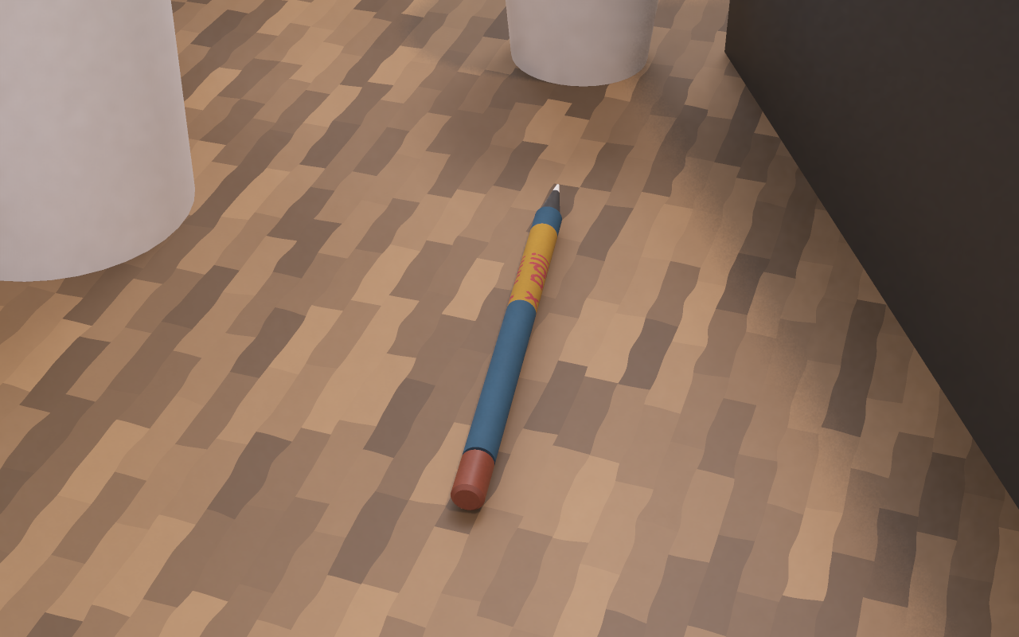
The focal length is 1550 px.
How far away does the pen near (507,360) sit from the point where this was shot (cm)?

40.6

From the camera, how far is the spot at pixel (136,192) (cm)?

44.8

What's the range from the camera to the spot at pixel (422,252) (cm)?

46.1

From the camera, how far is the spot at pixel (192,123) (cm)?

52.3

